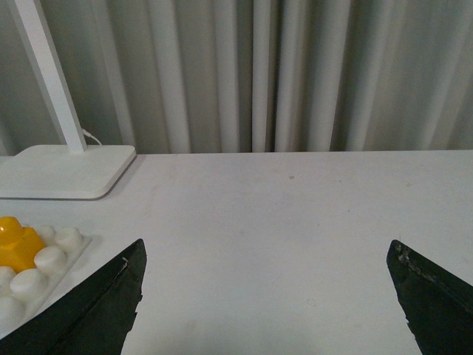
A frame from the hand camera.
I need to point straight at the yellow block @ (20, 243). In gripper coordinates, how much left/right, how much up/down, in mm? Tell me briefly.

Go 229 mm to the left and 134 mm down.

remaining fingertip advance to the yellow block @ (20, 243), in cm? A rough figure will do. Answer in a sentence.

The along-axis distance from the fingertips to the yellow block @ (20, 243) works out to 15 cm.

